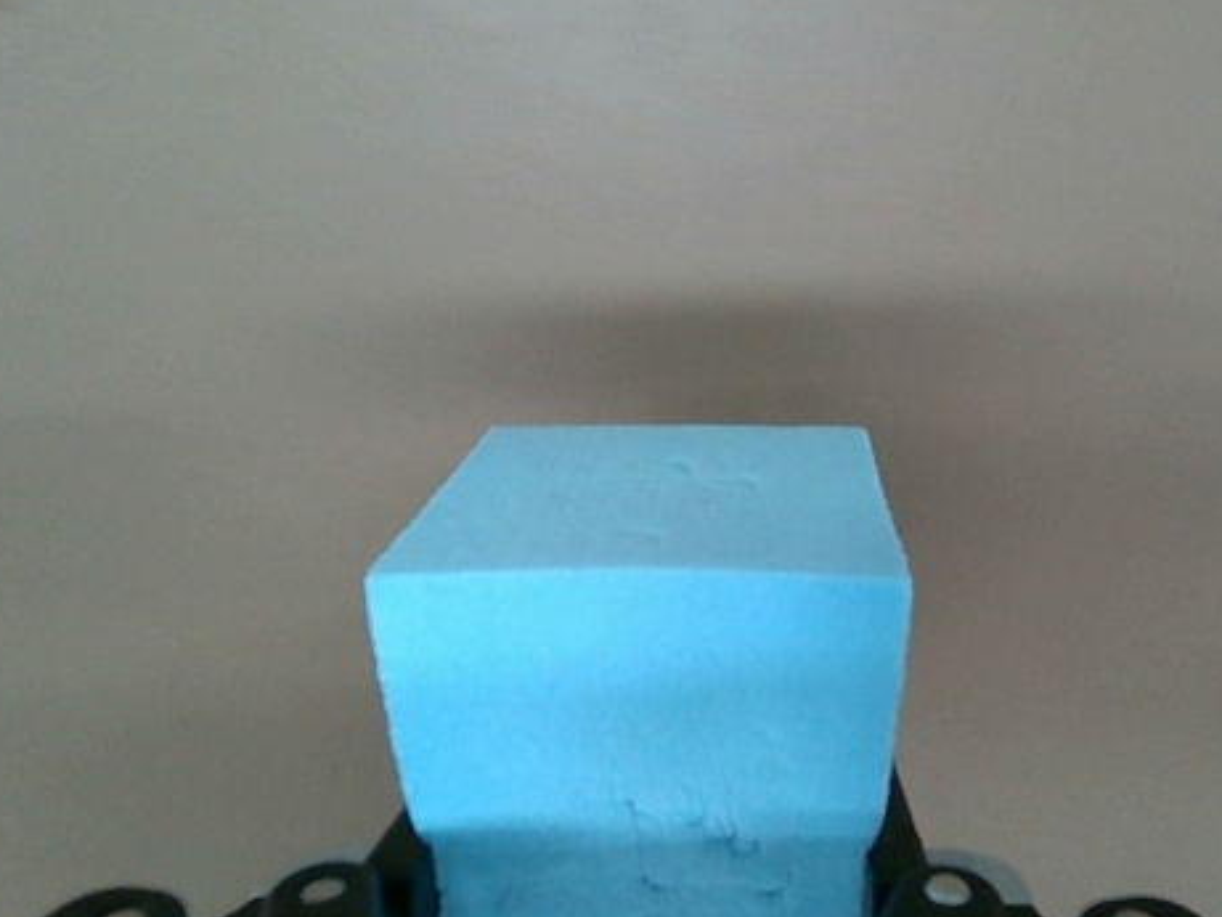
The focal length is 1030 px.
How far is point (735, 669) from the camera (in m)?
0.119
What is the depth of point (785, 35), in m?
0.313
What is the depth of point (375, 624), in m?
0.117
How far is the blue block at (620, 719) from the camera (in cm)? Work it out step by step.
Actual size ≈ 5.9 cm
Opposite edges: (390, 723), (893, 715)
Apparent size = √((893 − 390)² + (723 − 715)²) = 503 px
Depth = focal length × actual size / apparent size = 1030 × 5.9 / 503 = 12.1 cm
